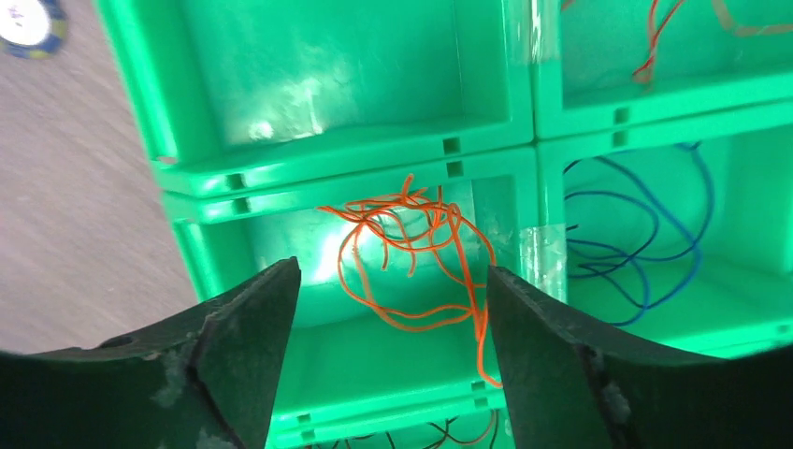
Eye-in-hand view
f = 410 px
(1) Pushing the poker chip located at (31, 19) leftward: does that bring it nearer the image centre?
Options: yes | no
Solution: no
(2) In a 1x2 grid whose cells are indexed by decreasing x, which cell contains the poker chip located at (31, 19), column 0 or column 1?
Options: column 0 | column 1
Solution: column 1
